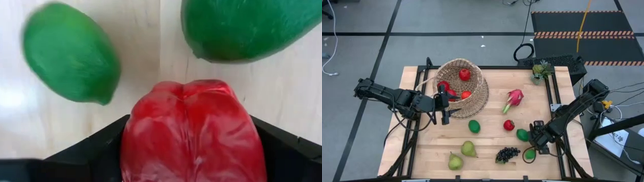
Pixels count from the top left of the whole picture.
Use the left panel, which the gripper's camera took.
Estimate depth: the red pepper at (194, 134). -> approximately 2.8 inches
How far away from the viewer does the point at (220, 26) sit? -> approximately 3.1 inches
How far away from the viewer does the point at (203, 35) sit? -> approximately 3.4 inches
